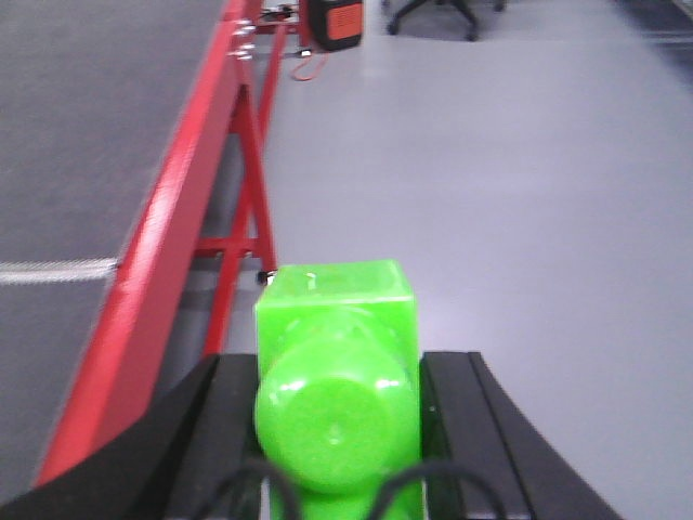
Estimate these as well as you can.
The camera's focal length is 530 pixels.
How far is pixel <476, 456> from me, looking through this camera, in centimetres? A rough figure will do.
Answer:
The depth is 8 centimetres.
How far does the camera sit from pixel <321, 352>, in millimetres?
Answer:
Roughly 95 millimetres from the viewpoint.
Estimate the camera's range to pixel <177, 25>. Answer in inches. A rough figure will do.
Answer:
Maybe 39 inches.
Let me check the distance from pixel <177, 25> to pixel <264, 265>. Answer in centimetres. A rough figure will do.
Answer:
Close to 72 centimetres.
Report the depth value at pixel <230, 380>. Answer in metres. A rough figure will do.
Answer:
It's 0.11 metres away.
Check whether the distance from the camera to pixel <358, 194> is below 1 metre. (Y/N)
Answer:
N
